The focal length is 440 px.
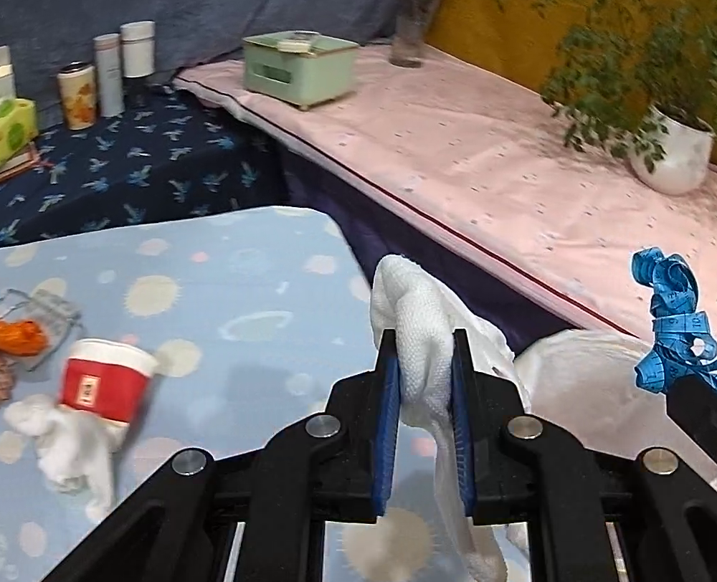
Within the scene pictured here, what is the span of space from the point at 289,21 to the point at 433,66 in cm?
42.6

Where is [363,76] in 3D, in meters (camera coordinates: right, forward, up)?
(0.002, 0.962, 0.506)

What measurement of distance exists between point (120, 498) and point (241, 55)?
3.502ft

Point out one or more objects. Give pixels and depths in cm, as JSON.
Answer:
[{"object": "worktop", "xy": [251, 292], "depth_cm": 45.7}, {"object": "white glove", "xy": [416, 335], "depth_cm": 12.5}, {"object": "red paper cup", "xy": [100, 382], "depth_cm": 31.7}]

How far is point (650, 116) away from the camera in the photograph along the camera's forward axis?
57.8 centimetres

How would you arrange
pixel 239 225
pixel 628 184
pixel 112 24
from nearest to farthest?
pixel 239 225
pixel 628 184
pixel 112 24

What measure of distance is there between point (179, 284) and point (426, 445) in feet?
0.989

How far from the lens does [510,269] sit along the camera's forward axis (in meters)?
0.478

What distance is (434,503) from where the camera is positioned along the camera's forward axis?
30.0 centimetres

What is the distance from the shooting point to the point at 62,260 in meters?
0.460

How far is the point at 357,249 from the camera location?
91.4 centimetres

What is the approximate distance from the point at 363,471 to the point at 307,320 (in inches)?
14.37

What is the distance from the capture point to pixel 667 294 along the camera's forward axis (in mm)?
140

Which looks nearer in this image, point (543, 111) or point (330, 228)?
point (330, 228)

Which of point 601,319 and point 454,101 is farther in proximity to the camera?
point 454,101

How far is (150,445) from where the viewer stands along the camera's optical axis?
317mm

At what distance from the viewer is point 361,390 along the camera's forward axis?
94 mm

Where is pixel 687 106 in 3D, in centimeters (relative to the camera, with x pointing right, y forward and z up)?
(60.1, 59.0, 32.5)
